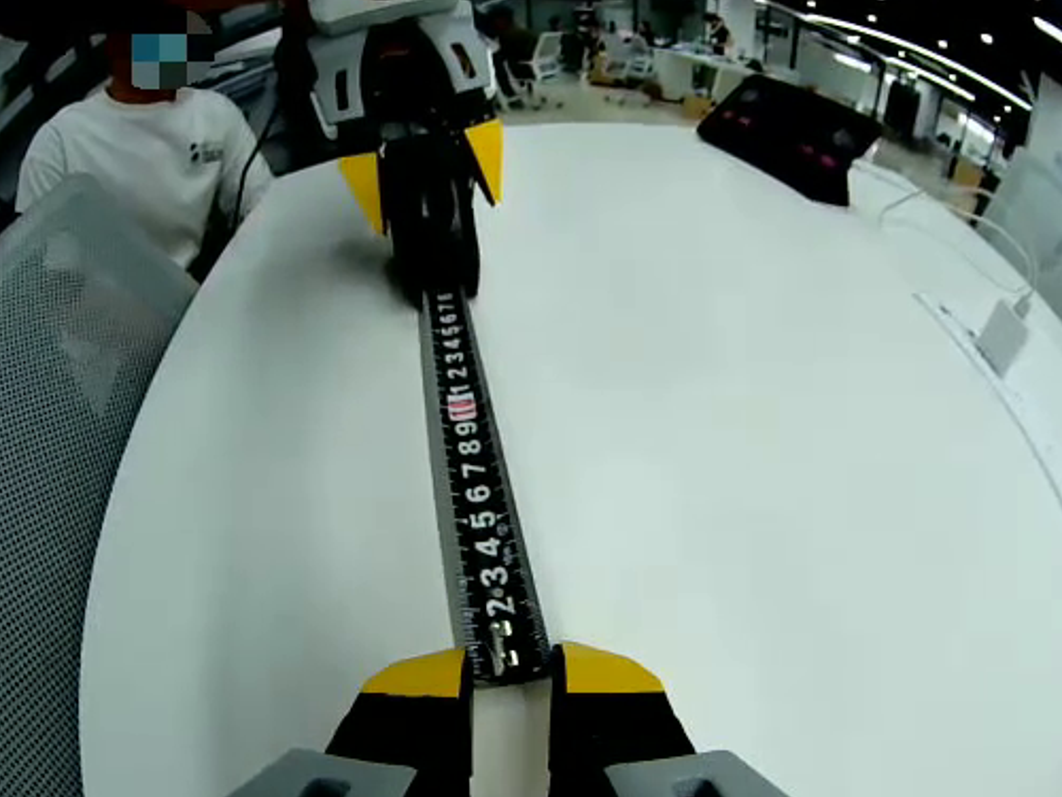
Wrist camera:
Width-wise, the black tape measure comes in at 2.4 cm.
The z-distance from the camera to the black tape measure is 11.7 cm.
